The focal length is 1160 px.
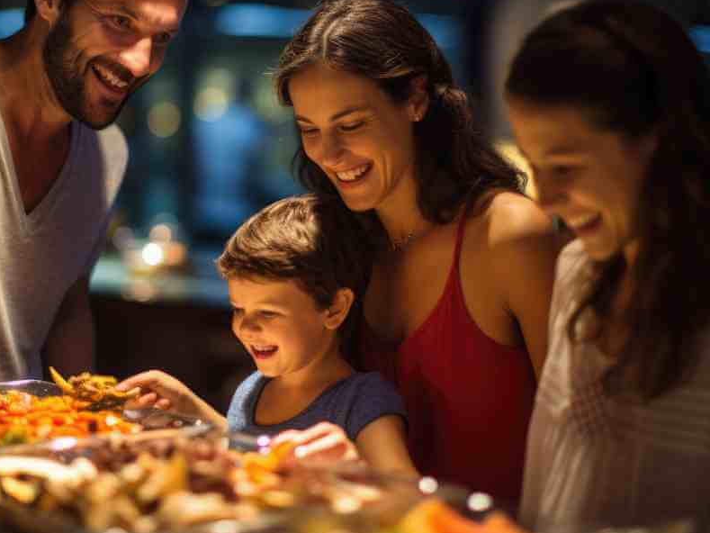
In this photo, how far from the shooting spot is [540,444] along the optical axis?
5.31 feet

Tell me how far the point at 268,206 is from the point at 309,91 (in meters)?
0.32

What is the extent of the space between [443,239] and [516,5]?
4.71 metres

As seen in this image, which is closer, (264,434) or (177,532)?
(177,532)

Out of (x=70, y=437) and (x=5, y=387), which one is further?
(x=5, y=387)

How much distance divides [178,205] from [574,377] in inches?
355

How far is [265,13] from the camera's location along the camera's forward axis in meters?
9.96

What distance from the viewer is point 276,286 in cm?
202

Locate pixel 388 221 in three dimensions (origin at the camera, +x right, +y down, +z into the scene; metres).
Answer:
(0.06, -0.08, 2.17)

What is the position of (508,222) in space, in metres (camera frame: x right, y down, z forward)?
(0.26, -0.07, 1.97)

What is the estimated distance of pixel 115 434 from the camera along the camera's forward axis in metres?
1.68

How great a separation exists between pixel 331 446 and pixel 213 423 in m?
0.39

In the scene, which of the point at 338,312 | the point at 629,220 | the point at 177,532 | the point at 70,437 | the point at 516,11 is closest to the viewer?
the point at 177,532

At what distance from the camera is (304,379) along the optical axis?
2.07 meters

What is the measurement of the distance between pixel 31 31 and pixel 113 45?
0.27m

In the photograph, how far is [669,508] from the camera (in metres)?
1.41

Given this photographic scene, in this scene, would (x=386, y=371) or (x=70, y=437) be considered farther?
(x=386, y=371)

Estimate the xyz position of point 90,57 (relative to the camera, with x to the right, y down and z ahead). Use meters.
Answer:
(-0.55, -0.44, 2.40)

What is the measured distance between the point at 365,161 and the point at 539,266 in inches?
13.7

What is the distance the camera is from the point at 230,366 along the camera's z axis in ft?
19.6

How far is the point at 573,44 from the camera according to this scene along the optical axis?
1.42 meters

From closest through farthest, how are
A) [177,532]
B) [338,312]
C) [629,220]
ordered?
[177,532]
[629,220]
[338,312]

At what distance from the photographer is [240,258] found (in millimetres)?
2029
